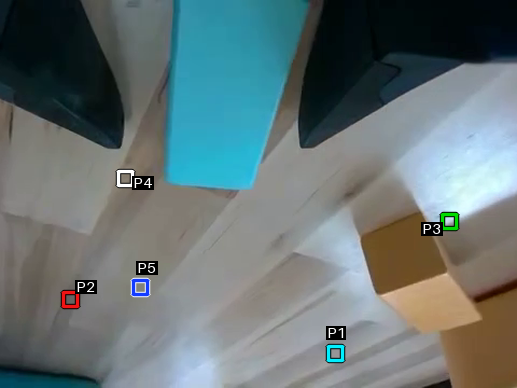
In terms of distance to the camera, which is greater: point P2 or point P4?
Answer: Point P2
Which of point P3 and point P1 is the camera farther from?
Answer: Point P1
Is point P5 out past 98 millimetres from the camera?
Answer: Yes
